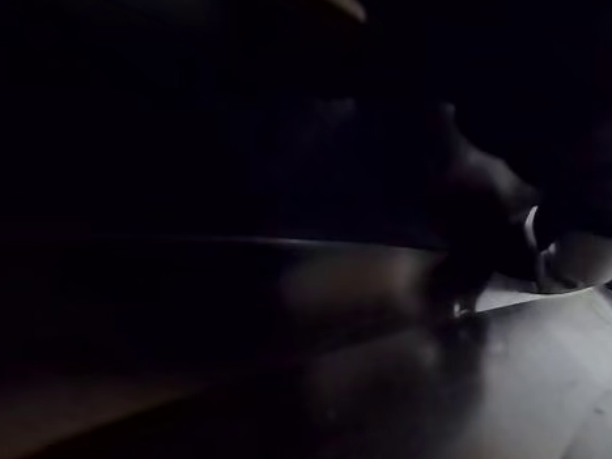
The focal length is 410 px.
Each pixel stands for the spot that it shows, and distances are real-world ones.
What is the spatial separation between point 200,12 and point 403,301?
0.069 meters

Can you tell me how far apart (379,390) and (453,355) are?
25 millimetres

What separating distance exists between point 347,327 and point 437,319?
0.090 feet

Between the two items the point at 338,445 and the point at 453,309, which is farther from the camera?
the point at 453,309

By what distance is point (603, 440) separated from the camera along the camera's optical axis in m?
0.080

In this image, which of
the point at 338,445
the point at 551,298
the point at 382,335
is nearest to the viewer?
the point at 338,445

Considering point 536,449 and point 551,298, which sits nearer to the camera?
point 536,449

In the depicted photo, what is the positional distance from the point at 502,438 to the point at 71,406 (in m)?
0.073

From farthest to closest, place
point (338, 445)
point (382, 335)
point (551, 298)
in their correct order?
point (551, 298), point (382, 335), point (338, 445)

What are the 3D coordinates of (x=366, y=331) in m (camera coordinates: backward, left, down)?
(-0.084, -0.013, 0.022)

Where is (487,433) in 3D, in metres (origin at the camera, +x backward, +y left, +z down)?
(-0.073, -0.035, 0.040)

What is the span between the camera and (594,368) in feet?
0.326

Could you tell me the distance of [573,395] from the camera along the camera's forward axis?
0.291 ft

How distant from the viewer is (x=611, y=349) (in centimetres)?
10.8

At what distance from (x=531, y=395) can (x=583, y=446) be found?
0.56 inches

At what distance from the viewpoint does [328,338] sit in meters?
0.078

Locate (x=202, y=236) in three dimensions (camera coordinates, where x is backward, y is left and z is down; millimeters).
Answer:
(-84, 20, 2)

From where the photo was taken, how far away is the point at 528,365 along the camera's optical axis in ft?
0.303

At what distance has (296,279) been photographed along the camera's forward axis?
0.080m

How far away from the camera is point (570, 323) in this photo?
0.113m

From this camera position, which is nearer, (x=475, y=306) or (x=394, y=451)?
(x=394, y=451)

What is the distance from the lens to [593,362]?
101 millimetres

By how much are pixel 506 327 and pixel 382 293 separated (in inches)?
1.58
